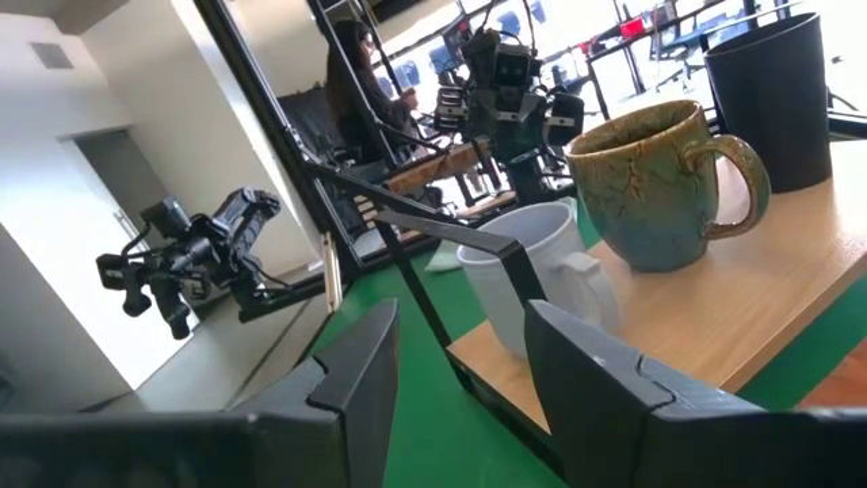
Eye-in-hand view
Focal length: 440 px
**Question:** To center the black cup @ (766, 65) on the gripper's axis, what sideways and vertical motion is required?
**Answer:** Right 24.8 centimeters; up 6.8 centimeters.

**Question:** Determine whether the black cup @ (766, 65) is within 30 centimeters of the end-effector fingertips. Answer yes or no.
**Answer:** No.

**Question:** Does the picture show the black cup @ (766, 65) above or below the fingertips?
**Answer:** Above.

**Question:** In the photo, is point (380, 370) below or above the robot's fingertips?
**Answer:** Below.

